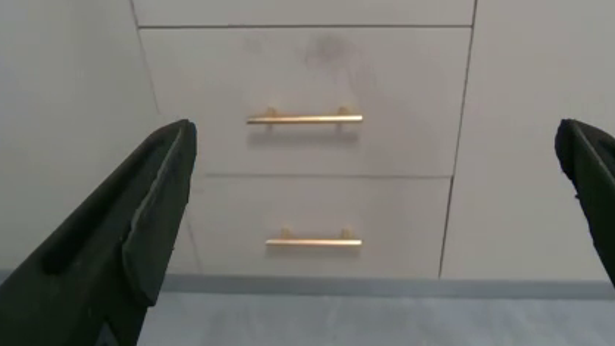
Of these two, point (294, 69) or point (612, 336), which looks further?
point (612, 336)

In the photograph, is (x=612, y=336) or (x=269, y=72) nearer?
(x=269, y=72)

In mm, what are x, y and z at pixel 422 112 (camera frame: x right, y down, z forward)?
(156, -82, 634)

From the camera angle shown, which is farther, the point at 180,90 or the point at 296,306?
the point at 296,306

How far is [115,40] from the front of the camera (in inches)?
23.89

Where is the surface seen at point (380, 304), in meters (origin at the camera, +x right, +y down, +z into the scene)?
(0.136, 0.244, 0.899)

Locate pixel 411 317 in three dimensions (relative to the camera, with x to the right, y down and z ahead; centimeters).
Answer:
(18.9, 26.2, 87.4)

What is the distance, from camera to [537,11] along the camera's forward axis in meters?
0.533

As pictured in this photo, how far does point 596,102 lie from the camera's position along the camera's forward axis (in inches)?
23.72

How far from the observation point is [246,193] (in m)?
0.758

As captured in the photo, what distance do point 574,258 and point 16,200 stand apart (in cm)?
94.6

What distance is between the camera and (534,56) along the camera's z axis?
56.9cm

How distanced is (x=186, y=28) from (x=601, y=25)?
50.3 cm

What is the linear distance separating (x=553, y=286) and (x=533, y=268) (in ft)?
0.290

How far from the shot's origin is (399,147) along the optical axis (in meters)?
0.675

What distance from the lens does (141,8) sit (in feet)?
1.885

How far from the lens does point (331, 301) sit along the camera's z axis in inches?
36.02

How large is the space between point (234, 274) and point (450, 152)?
0.458 meters

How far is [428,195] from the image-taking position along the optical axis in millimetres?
727

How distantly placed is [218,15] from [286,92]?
5.03 inches

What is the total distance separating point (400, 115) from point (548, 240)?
0.360 metres
